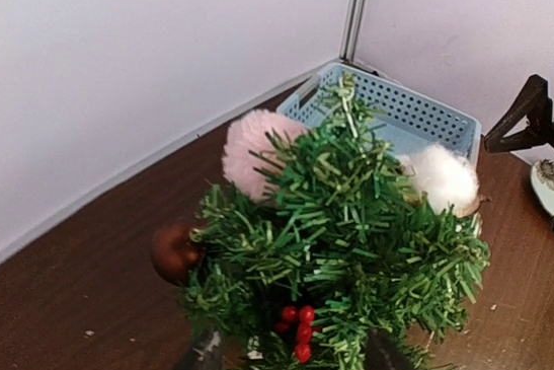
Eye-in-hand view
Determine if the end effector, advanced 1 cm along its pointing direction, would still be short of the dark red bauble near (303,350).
Yep.
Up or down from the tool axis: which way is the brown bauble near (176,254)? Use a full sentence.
For pointing at the brown bauble near (176,254), the required vertical shift in the tool frame is down.
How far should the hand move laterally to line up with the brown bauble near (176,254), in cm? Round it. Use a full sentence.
In the left-right direction, the brown bauble near (176,254) is displaced from the claw by 8 cm left.
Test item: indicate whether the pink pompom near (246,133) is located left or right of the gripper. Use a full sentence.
In the photo, the pink pompom is found to the left of the gripper.
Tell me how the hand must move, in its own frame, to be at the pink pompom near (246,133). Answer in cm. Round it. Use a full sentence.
The fingertips will meet the pink pompom near (246,133) after a gripper-frame move of 2 cm left, 3 cm up and 10 cm forward.
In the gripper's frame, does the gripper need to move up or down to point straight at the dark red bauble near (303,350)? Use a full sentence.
To aim directly at the dark red bauble near (303,350), the end effector must shift, in its own frame, down.
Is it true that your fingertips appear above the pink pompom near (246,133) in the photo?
Nope.
